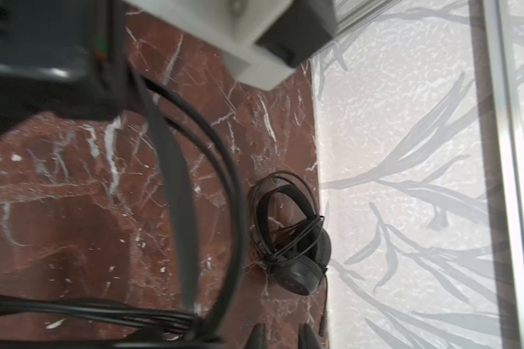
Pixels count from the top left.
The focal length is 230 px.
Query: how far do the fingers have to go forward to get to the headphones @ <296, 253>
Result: 277 mm
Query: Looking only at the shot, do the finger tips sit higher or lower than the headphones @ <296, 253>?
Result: lower
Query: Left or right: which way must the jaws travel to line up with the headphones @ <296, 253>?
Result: right
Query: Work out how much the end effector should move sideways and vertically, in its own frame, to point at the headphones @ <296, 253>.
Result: right: 34 mm, down: 180 mm
